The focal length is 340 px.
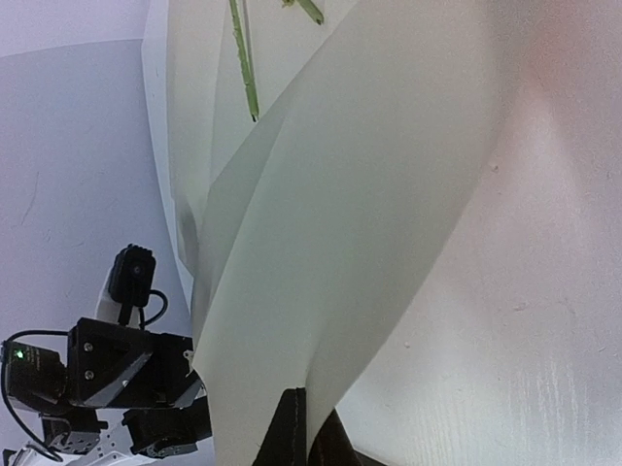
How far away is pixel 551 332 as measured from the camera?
8.6cm

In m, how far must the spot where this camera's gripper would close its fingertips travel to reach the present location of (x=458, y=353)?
0.067

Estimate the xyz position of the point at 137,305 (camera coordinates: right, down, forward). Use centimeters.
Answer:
(-14.9, 6.4, 27.0)

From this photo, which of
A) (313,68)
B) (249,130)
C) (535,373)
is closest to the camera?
(535,373)

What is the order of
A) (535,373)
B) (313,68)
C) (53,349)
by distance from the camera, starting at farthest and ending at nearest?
(53,349) → (313,68) → (535,373)

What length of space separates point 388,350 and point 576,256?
0.104 m

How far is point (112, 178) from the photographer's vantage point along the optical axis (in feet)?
1.957

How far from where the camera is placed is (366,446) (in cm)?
19.1

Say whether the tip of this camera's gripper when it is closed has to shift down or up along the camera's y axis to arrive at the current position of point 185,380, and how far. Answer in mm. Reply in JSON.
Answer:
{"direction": "down", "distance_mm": 67}

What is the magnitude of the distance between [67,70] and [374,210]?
0.810 meters

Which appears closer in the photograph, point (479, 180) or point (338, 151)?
point (479, 180)

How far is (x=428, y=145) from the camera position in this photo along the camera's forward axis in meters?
0.114

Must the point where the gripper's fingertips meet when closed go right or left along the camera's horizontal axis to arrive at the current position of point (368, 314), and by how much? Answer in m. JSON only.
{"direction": "right", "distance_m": 0.028}

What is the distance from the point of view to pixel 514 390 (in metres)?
0.099

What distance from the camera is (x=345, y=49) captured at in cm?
13.8

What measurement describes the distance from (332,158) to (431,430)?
5.70 inches

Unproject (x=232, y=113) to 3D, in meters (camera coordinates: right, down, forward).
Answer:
(-0.058, -0.098, 0.256)

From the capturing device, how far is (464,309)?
4.59 inches

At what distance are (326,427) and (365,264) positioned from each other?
0.091 m

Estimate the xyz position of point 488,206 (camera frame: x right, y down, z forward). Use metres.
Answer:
(0.062, -0.009, 0.101)

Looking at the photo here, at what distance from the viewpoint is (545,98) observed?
7.5 cm

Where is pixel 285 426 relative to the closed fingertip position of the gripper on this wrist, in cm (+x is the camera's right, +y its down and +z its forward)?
(-0.7, -0.6, -2.4)

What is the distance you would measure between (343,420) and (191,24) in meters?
0.415

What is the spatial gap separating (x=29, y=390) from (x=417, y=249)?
327mm

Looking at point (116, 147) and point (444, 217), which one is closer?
point (444, 217)

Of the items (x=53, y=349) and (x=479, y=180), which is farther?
(x=53, y=349)

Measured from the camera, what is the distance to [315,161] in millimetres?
169
